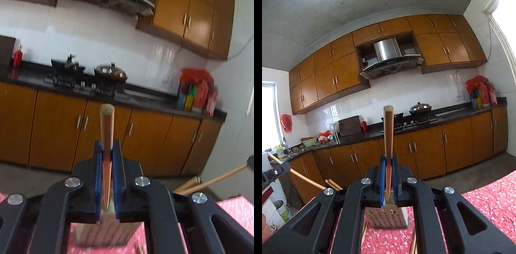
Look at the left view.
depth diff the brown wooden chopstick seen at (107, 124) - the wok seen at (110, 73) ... -1.42 m
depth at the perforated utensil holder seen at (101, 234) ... 0.34 m
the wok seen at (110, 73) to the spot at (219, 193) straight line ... 1.75 m
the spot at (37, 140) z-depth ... 1.33 m
